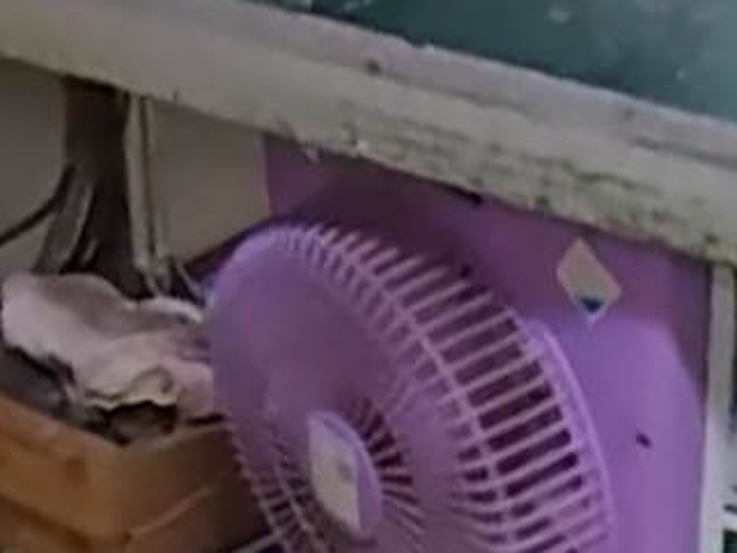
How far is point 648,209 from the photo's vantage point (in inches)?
26.48

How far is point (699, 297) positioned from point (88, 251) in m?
0.739

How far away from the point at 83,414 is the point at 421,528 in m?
0.235

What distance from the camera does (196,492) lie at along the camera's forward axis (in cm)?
100.2

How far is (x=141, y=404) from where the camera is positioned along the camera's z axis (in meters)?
0.973

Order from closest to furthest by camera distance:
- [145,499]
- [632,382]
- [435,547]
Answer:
[632,382] < [435,547] < [145,499]

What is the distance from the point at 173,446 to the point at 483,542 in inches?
8.53

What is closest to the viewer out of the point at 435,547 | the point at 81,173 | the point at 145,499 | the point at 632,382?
the point at 632,382

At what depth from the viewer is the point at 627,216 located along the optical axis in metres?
0.681

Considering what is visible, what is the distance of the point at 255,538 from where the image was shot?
102.4 centimetres

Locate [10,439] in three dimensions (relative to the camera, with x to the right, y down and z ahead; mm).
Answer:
(-194, 89, 964)

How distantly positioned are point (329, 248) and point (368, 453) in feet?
0.352

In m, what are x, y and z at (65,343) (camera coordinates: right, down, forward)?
(-0.182, 0.041, 1.073)

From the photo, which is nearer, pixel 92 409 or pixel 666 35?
pixel 666 35

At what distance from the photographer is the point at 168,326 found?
105.7 cm

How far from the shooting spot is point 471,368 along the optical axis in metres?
0.816

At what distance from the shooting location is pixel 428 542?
2.794ft

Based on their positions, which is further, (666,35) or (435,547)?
(435,547)

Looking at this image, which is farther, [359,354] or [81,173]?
[81,173]

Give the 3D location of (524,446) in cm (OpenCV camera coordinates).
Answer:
(7.3, 8.0, 81.6)

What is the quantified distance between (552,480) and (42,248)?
647 mm

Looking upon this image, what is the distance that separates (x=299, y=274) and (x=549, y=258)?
14.6cm

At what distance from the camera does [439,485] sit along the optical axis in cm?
84.8
